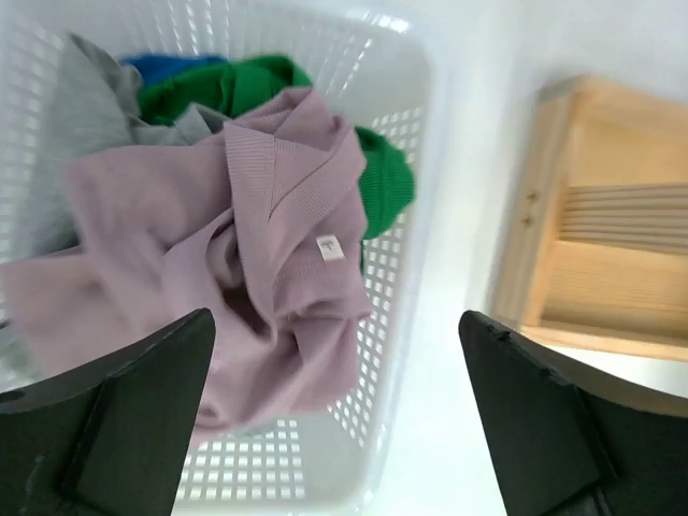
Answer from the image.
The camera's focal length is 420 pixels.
### how much do we shift the wrist sideways to center the fingers on the grey garment @ 91,113
Measure in millimeters. Reply in plain English.
Taken left-right from the claw, the grey garment @ 91,113 is located 134 mm left.

### Horizontally speaking, is the green cloth @ 232,88 right of the tool tip?
no

### What's the approach distance from the fingertips to the green cloth @ 232,88 (millimeters)? Reply in plain English.
The fingertips would come level with the green cloth @ 232,88 after a forward move of 180 mm.

